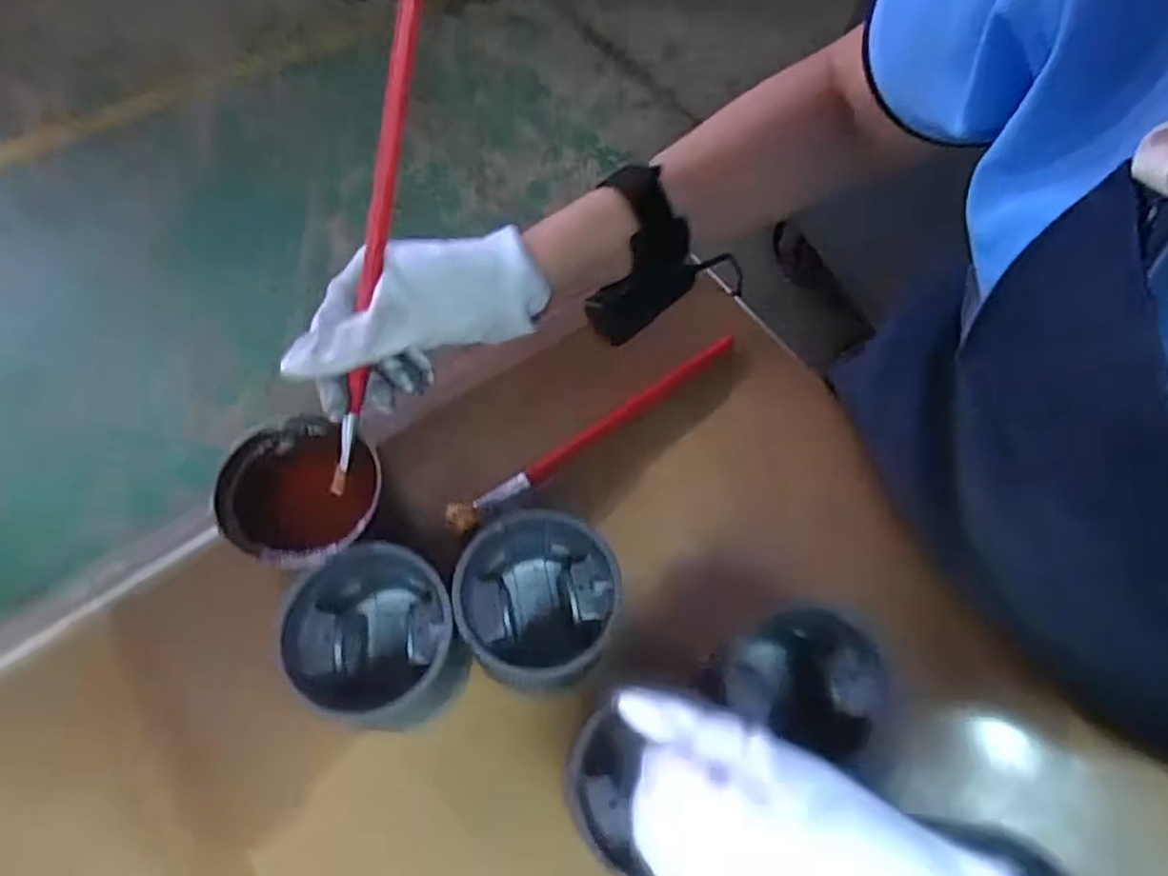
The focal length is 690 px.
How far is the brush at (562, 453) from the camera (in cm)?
52.2
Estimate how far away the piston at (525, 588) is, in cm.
40.5
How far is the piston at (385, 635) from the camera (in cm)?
39.3
